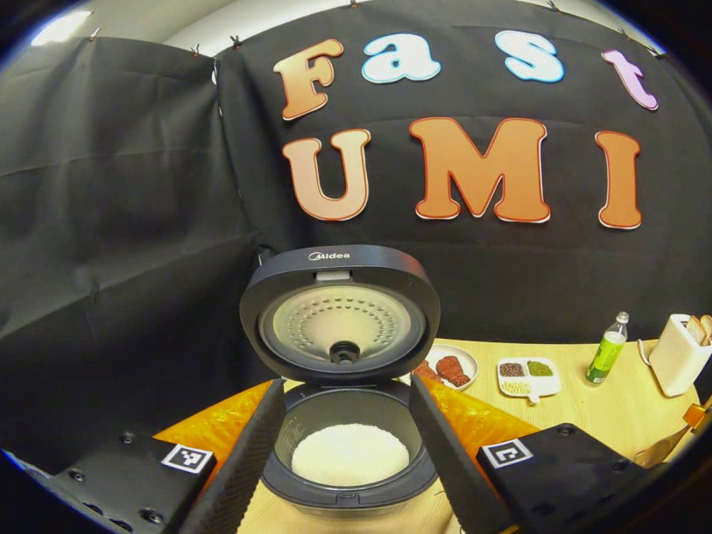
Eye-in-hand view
How much distance separates the camera from the spot at x=123, y=174?
A. 24.1 centimetres
B. 53.3 centimetres
C. 16.2 centimetres
D. 35.8 centimetres
Answer: B
Given the spot at x=205, y=424 and the spot at x=482, y=241, return the one closer to the camera.
A. the spot at x=205, y=424
B. the spot at x=482, y=241
Answer: A
I'd like the distance from the camera to the spot at x=506, y=129.
A. 14.8 centimetres
B. 35.3 centimetres
C. 54.5 centimetres
D. 22.9 centimetres
Answer: C
From the spot at x=500, y=175, how far is the spot at x=119, y=170?
A. 101.0 centimetres
B. 67.1 centimetres
Answer: A
How far does the spot at x=482, y=241 sit from the spot at x=506, y=129?
A. 118.4 centimetres
B. 78.0 centimetres
C. 51.5 centimetres
D. 33.9 centimetres
Answer: D
